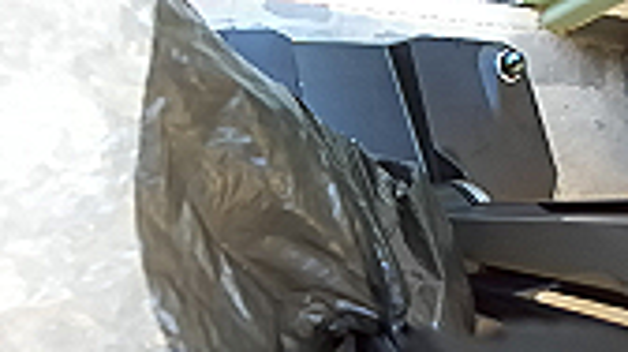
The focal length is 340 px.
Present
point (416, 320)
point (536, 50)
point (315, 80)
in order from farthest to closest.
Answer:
1. point (536, 50)
2. point (315, 80)
3. point (416, 320)

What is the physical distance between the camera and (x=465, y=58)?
1.817 ft

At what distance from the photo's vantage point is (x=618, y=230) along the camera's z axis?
163 millimetres

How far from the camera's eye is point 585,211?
7.85 inches

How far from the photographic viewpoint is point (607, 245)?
0.550 ft

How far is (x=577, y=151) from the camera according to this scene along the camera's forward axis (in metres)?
1.008

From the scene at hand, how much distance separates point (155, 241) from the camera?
0.151 m

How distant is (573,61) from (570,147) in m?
0.271

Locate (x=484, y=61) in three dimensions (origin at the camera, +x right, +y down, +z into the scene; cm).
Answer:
(28.3, -19.0, 56.3)

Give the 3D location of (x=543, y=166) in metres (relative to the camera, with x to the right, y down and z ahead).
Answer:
(0.381, -0.016, 0.562)

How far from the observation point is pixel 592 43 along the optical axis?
41.89 inches

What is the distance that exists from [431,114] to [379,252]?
43.6 centimetres

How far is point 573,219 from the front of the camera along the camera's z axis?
183 millimetres

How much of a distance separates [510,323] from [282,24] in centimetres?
72.2

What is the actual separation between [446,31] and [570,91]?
45.6 cm

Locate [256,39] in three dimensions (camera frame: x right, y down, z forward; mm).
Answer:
(-78, -185, 458)

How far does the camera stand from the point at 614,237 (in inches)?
6.49

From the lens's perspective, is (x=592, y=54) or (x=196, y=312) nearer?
(x=196, y=312)

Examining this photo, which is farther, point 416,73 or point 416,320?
point 416,73

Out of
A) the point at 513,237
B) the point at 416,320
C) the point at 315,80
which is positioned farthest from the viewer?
the point at 315,80

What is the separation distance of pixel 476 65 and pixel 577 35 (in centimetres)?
77.5

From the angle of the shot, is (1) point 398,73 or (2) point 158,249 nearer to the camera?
(2) point 158,249

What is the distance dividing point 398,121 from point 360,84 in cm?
8.3
